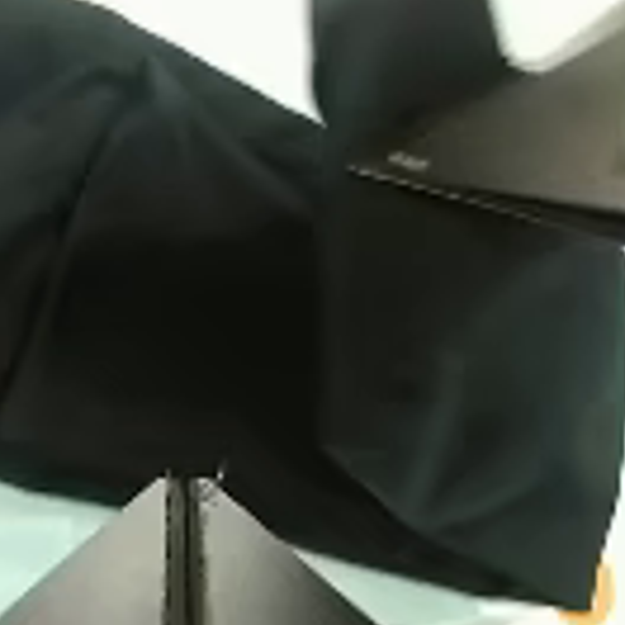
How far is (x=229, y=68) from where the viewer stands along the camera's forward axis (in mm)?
447

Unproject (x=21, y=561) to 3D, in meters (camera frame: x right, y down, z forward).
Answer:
(-0.098, 0.084, 0.375)

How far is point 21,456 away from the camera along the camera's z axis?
0.37 m

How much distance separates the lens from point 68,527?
38.6cm

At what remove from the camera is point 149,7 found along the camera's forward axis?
430 mm

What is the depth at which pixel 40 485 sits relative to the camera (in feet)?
1.23

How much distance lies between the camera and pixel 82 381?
0.37m

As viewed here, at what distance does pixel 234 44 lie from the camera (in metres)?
0.45

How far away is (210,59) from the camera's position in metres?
0.44

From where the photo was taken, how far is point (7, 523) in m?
0.37
